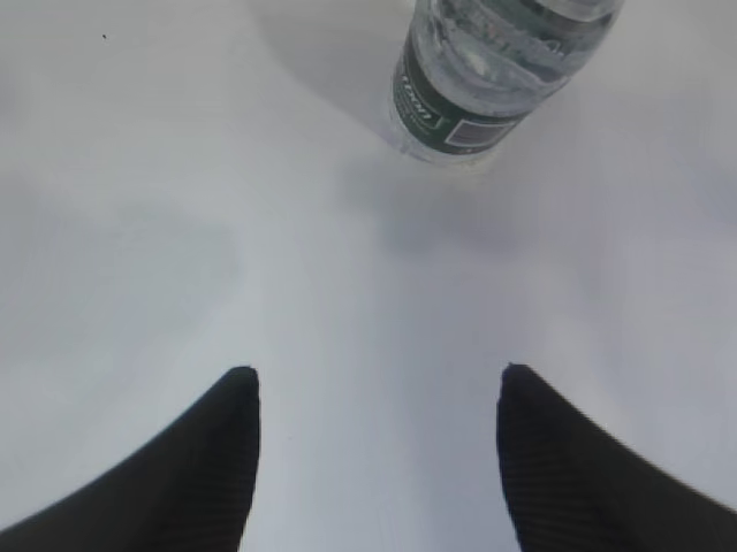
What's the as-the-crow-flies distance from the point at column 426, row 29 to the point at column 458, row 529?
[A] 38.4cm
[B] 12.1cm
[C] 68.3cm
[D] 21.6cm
D

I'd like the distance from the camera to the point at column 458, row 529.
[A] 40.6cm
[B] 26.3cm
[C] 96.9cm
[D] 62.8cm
B

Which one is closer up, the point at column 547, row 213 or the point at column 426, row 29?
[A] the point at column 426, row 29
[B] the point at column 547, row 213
A

